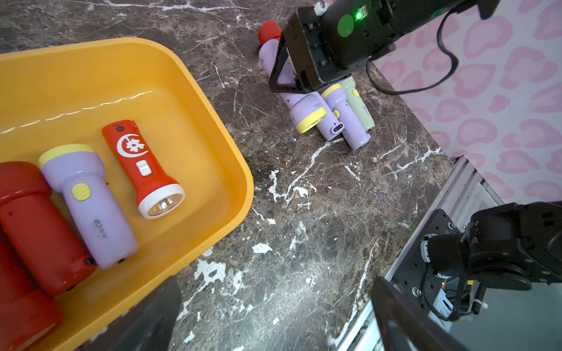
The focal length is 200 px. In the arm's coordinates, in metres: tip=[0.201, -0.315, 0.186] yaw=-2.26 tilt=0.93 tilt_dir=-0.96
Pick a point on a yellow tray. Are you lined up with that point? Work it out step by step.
Yellow tray: at (213, 127)
Where the gripper would land, going straight down: (228, 273)
Gap right in the picture: about -0.040 m
Gap up in the picture: about 0.152 m
Picture right, in the arm's axes = (cos(yaw), sin(yaw)) = (cos(-2.26), sin(-2.26)) = (-0.636, -0.772)
Picture up, in the arm's axes = (-sin(yaw), cos(yaw)) = (0.772, -0.636)
Move = gap right * picture right + gap up * picture up = -0.040 * (-0.636, -0.772) + 0.152 * (0.772, -0.636) = (0.143, -0.066) m
Goal = tip + move = (0.201, -0.315) + (0.143, -0.066) = (0.344, -0.381) m
Length of the move = sqrt(0.143^2 + (-0.066)^2) = 0.157 m
Lined up (within 0.02 m)? 0.157 >= 0.02, so no
